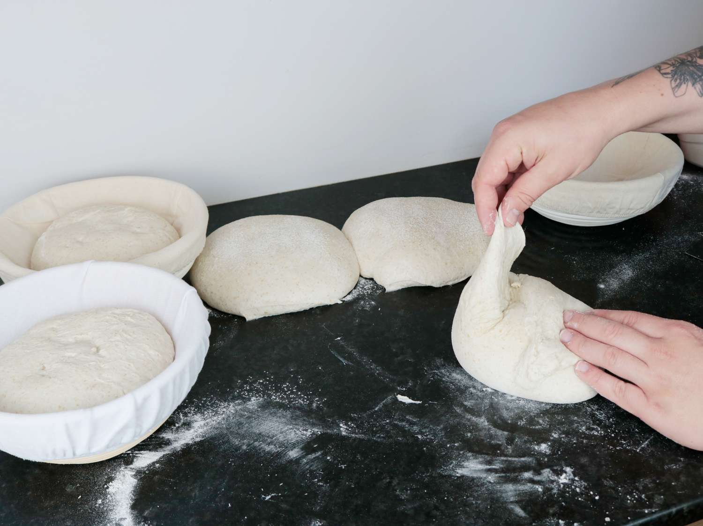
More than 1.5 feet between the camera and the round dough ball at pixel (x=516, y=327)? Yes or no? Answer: Yes.
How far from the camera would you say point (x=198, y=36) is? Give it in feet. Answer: 4.0 feet.
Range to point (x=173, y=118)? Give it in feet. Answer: 4.2 feet.
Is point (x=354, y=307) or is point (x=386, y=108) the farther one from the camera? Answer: Point (x=386, y=108).
